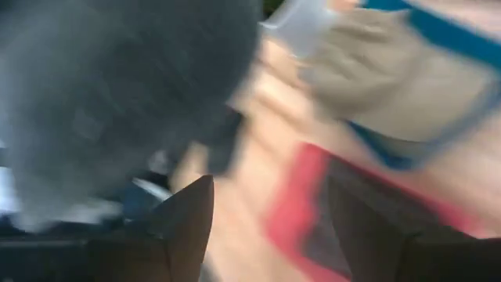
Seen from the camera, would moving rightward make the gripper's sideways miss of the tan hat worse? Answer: no
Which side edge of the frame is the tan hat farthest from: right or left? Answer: left
